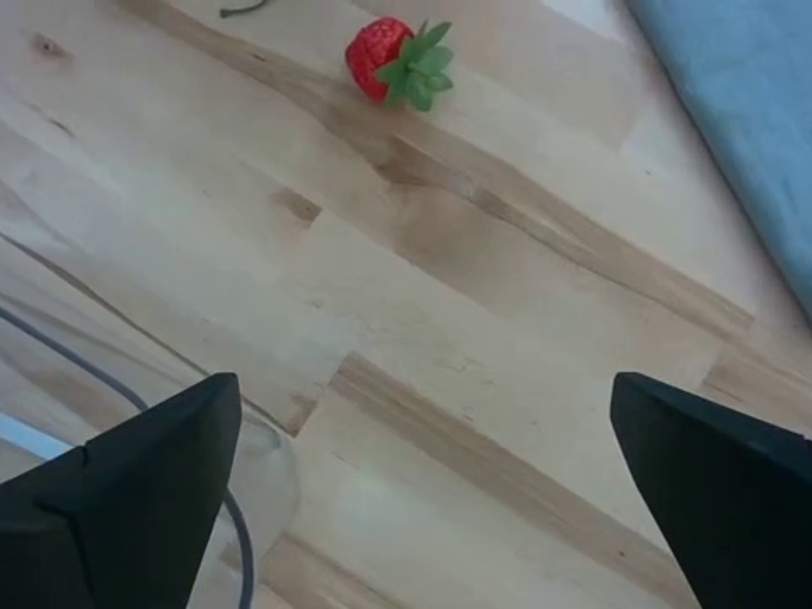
How much should the hand move in the plane normal to the approach direction to point right at the strawberry at [393, 61]? Answer in a sentence.
Answer:
The sideways and vertical offset from the gripper's axis to the strawberry at [393, 61] is 1.0 centimetres left and 6.9 centimetres up.
How far does the strawberry at [393, 61] lie from the point of view of this shot? Answer in a sentence.
Answer:
The camera sees the strawberry at [393, 61] at a depth of 21.8 centimetres.
